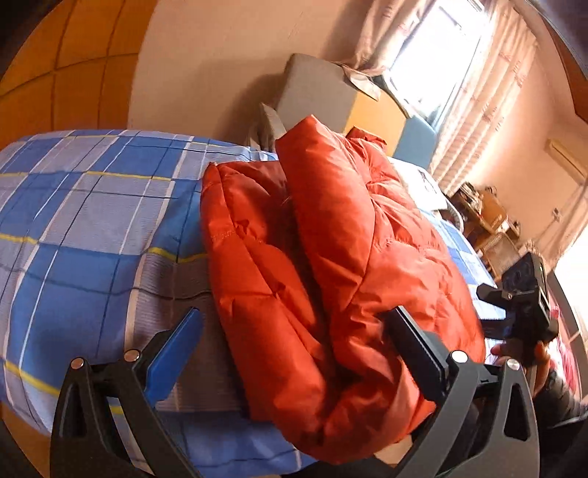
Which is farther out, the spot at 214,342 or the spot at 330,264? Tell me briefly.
The spot at 214,342 is further.

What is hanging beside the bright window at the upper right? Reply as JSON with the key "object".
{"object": "curtain"}

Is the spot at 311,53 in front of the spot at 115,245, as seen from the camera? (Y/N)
N.

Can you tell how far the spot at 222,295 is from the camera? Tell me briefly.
Its depth is about 12.3 cm.

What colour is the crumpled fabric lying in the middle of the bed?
Red-orange

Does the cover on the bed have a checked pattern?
Yes, it does

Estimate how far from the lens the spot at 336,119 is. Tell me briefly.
Its depth is about 105.8 cm.

